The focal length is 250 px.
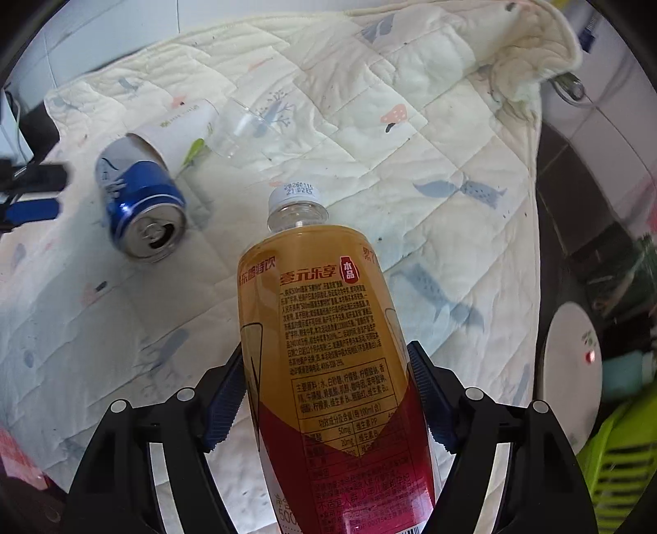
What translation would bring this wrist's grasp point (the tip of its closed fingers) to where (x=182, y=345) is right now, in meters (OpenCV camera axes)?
(-0.100, 0.009, 0.020)

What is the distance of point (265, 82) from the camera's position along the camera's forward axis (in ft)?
0.692

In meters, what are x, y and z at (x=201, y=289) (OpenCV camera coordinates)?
(-0.091, 0.007, 0.166)

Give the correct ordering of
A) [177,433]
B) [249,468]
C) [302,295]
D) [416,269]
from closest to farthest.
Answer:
[177,433] → [302,295] → [249,468] → [416,269]

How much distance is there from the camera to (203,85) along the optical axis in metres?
0.218

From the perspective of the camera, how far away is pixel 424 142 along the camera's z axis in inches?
8.21

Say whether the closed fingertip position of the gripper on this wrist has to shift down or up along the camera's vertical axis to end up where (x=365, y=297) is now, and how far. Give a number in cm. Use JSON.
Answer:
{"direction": "up", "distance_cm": 3.0}

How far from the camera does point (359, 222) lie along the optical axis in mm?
206

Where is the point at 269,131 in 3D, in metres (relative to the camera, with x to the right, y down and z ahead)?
(-0.060, -0.153, 0.224)

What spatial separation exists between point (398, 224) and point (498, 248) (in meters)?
0.099

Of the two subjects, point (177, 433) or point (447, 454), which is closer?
point (177, 433)

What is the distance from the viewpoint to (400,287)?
0.614ft

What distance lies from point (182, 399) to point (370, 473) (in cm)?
6.6

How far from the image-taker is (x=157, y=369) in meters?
0.139

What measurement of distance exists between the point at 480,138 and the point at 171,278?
308mm

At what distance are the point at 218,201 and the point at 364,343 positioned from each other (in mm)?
181

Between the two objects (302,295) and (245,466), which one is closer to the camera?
(302,295)

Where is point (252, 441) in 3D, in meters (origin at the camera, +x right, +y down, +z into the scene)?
(-0.048, 0.103, 0.131)

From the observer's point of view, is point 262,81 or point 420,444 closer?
point 420,444

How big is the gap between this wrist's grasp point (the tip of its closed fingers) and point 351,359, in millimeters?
52

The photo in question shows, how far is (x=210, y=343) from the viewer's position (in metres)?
0.153

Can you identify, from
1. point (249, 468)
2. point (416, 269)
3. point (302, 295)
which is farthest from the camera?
point (416, 269)

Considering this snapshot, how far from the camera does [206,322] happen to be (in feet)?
0.519

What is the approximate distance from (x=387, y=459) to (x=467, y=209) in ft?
0.705

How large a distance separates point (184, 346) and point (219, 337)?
27 mm

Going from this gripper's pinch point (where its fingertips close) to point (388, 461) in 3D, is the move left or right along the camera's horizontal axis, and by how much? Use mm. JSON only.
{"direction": "right", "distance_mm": 18}

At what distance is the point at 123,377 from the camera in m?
0.130
